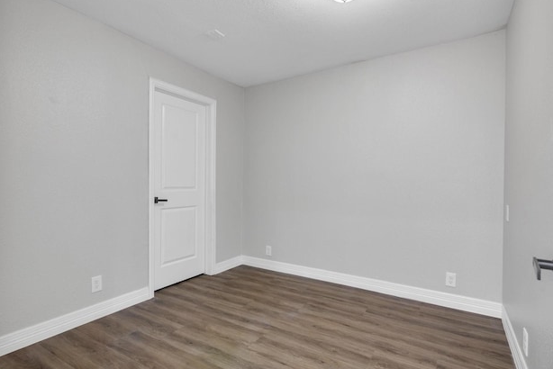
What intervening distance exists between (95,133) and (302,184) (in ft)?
7.31

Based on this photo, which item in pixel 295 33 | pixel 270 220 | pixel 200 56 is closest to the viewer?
pixel 295 33

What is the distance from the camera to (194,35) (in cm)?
272

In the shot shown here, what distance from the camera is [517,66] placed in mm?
2042

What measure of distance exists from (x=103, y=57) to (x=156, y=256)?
76.7 inches

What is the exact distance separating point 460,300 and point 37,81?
3.93 m

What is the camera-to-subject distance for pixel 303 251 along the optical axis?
3.66 meters

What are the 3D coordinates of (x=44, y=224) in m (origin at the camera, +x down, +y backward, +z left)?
(0.30, -2.20, 1.72)

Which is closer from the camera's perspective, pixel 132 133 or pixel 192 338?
pixel 192 338

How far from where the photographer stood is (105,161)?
8.43 ft

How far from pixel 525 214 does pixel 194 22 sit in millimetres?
2766

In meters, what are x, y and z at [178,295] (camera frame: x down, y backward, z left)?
(1.14, -3.03, 1.00)

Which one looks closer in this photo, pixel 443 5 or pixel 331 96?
pixel 443 5

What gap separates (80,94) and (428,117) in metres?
3.10

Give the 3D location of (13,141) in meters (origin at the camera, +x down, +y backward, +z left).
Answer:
(-0.29, -2.04, 1.80)

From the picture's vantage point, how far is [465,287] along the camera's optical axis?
8.82 ft

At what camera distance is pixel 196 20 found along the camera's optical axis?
2474 mm

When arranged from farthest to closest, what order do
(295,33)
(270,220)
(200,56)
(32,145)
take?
(270,220), (200,56), (295,33), (32,145)

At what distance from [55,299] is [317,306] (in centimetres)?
216

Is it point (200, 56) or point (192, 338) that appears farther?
point (200, 56)

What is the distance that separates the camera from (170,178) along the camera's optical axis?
325 cm

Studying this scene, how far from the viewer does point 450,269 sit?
9.04 feet

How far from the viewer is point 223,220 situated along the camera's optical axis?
389 centimetres
